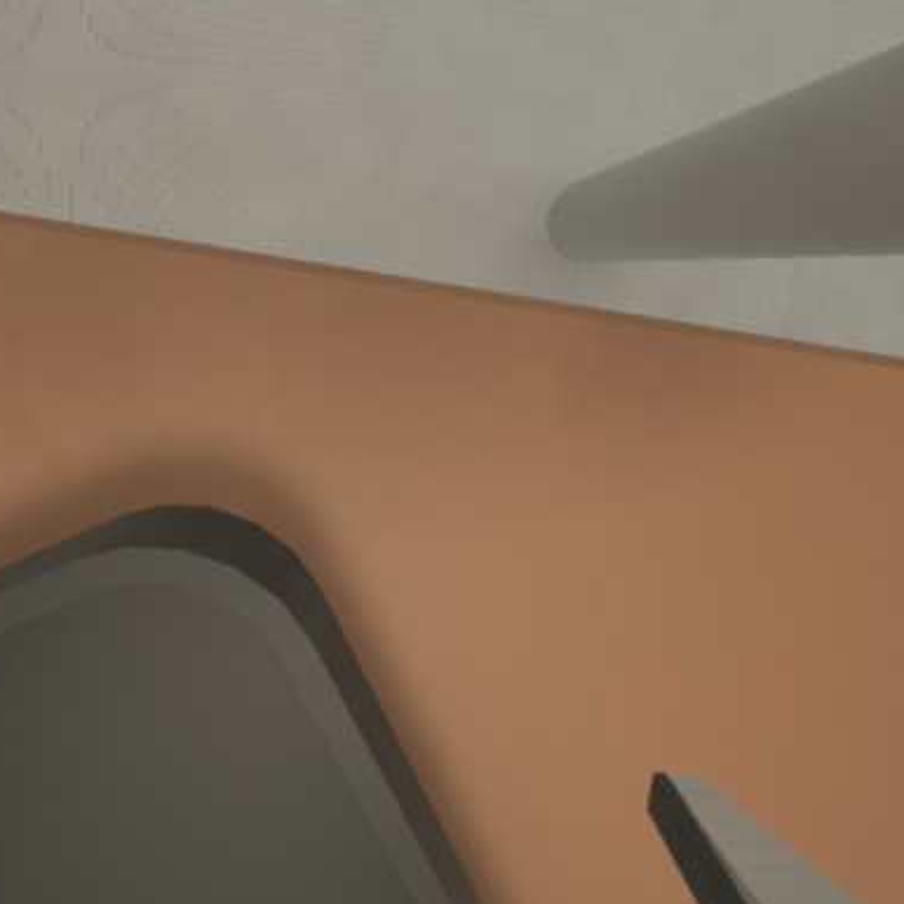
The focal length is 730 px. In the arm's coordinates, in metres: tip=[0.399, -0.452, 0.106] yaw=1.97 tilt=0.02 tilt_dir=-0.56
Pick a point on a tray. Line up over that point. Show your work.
Tray: at (104, 846)
Spot straight below the gripper: (309, 640)
Offset right in the picture ≈ -0.053 m
Offset up in the picture ≈ -0.068 m
Picture right, in the arm's axes = (cos(yaw), sin(yaw)) = (cos(1.97), sin(1.97)) = (-0.389, 0.921)
Picture up, in the arm's axes = (-sin(yaw), cos(yaw)) = (-0.921, -0.389)
Move = offset right * picture right + offset up * picture up = -0.053 * (-0.389, 0.921) + (-0.068) * (-0.921, -0.389) = (0.083, -0.022) m
New position = tip + move = (0.399, -0.452) + (0.083, -0.022) = (0.482, -0.474) m
Distance to move = sqrt(0.083^2 + (-0.022)^2) = 0.086 m
Lined up already (within 0.02 m)? 0.086 >= 0.02, so no
